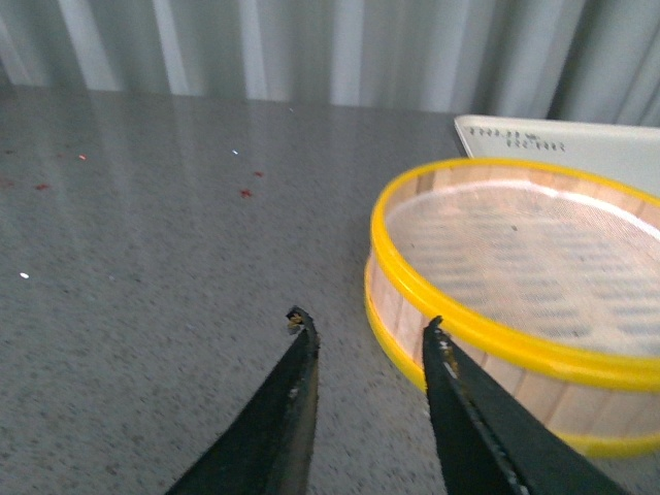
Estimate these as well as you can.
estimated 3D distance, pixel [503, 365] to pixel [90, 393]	21.6 centimetres
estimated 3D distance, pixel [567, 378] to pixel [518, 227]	17.9 centimetres
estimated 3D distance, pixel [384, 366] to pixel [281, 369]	17.6 centimetres
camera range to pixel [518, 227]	33.0 centimetres
